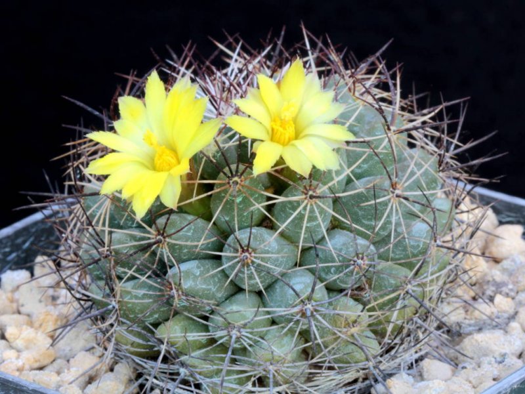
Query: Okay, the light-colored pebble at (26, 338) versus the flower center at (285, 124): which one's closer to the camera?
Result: the flower center
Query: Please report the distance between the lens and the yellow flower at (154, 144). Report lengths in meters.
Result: 0.232 meters
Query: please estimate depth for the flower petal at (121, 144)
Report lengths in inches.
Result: 9.3 inches
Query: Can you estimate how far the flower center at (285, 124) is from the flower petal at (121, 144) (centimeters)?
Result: 3.4 centimeters
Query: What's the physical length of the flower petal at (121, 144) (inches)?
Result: 0.5 inches
